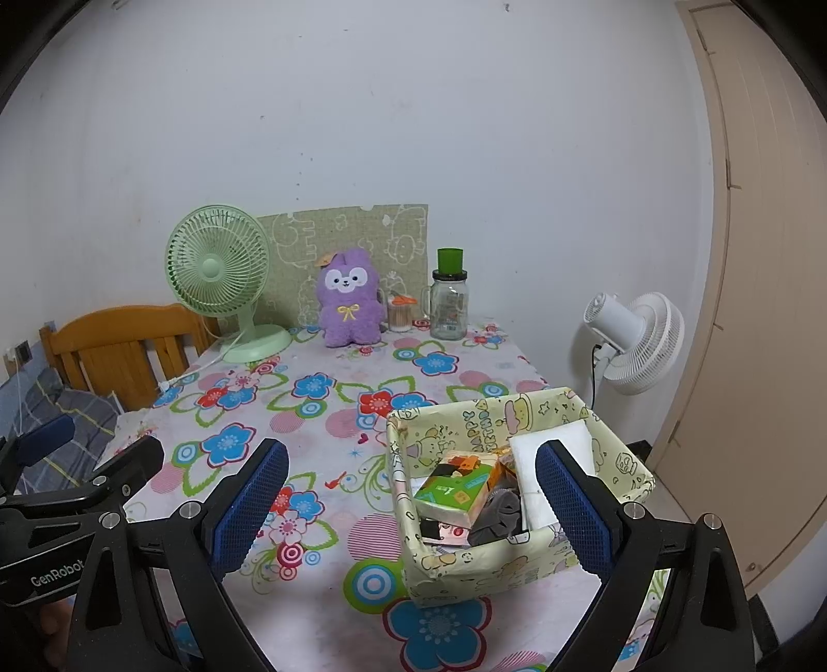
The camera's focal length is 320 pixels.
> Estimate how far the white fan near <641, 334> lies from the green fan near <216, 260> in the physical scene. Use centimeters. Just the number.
95.1
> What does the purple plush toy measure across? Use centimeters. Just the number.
12.6
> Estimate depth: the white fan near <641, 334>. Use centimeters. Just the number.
65.2
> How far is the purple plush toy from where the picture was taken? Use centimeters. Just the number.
64.1
